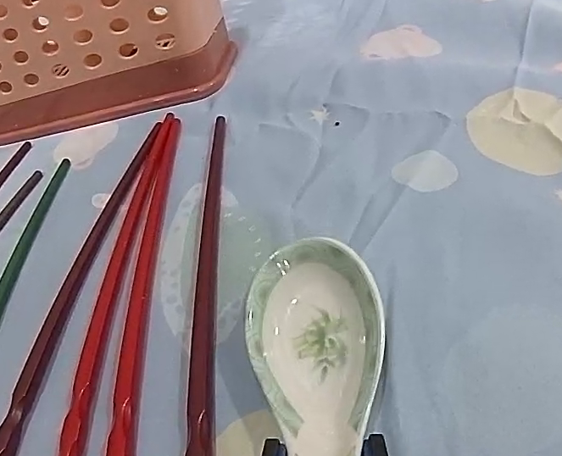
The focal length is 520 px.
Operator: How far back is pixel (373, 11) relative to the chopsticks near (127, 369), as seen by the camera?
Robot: roughly 0.138 metres
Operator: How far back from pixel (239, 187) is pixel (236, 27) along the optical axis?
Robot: roughly 0.106 metres
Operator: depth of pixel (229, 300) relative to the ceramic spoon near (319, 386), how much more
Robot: roughly 0.031 metres
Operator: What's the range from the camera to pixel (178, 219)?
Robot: roughly 0.195 metres
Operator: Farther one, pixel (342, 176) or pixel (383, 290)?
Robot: pixel (342, 176)
